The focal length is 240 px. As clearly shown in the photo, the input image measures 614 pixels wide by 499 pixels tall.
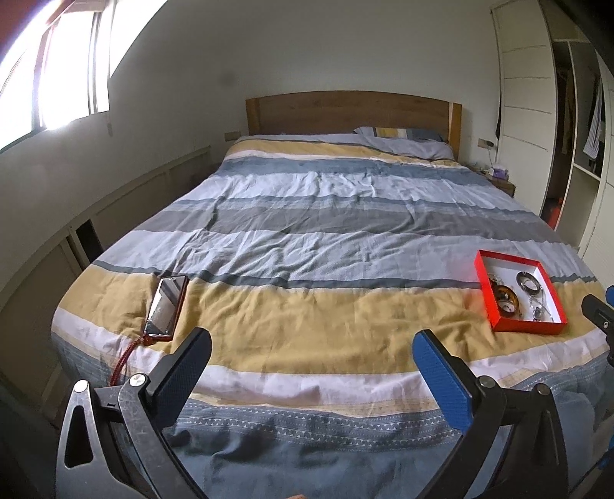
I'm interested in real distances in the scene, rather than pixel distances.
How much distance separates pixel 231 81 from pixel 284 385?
2.299 metres

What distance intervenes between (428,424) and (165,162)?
1.981 meters

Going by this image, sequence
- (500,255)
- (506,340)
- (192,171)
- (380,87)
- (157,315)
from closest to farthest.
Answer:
(506,340), (157,315), (500,255), (380,87), (192,171)

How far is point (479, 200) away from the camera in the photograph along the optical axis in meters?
0.799

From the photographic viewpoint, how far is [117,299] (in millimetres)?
406

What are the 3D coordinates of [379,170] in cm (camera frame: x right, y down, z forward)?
(35.2, -47.1, 113.1)

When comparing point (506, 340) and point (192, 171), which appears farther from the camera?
point (192, 171)

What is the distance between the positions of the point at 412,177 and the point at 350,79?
119.3 centimetres

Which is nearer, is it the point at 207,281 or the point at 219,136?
the point at 207,281

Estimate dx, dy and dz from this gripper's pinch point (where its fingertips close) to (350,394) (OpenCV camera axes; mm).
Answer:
(48, 129, 124)

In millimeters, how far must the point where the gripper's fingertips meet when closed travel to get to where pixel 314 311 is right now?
261

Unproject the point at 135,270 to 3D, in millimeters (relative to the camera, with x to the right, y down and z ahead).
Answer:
(-458, 23, 491)

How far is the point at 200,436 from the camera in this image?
19.8 centimetres

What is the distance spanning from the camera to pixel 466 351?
29.4cm

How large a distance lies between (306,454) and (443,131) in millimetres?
2228

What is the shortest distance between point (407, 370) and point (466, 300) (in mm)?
204

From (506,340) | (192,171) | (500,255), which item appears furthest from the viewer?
(192,171)

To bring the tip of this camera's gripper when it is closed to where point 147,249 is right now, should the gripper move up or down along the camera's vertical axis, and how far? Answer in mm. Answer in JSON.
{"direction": "up", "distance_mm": 69}

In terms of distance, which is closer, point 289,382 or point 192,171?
point 289,382

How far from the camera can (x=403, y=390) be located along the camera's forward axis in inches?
9.82

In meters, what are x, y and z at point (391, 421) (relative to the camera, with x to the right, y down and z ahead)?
(0.093, 0.189, 0.220)

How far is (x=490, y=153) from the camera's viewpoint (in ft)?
5.283

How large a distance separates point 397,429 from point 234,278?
39.3cm

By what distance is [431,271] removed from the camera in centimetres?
45.8

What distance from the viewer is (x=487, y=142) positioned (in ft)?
5.127

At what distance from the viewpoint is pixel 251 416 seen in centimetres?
22.6

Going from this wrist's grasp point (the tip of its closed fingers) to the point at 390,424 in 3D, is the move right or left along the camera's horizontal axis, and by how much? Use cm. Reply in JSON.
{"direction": "right", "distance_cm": 9.2}
